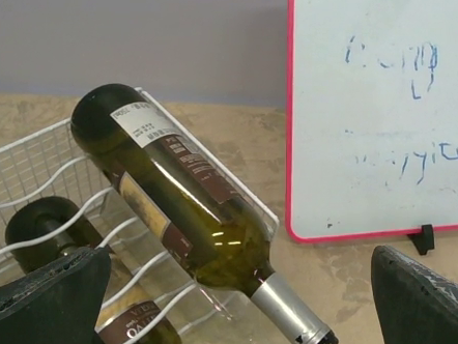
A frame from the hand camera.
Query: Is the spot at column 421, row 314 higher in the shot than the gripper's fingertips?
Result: No.
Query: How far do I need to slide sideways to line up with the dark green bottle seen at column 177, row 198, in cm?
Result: 5.6 centimetres left.
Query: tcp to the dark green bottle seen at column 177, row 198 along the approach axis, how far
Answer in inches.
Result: 5.5 inches.
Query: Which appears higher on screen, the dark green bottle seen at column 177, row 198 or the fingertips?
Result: The dark green bottle seen at column 177, row 198.
